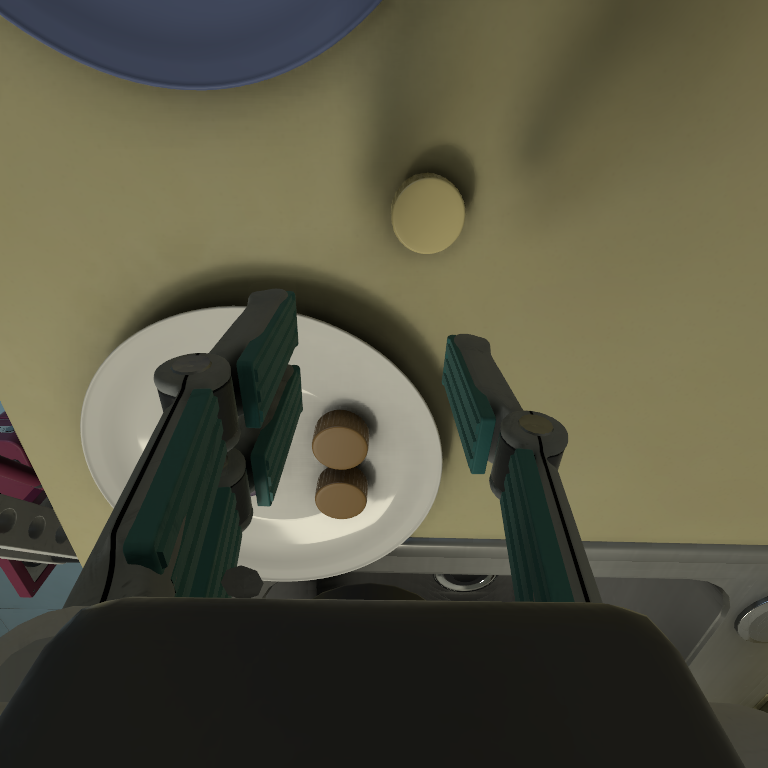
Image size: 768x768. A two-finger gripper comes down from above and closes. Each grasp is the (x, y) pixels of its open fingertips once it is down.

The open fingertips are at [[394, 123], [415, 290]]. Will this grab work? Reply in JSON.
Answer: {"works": true}

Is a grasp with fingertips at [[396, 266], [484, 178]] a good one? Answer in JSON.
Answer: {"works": true}

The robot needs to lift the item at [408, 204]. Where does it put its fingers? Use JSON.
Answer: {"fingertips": [[373, 241], [481, 178]]}

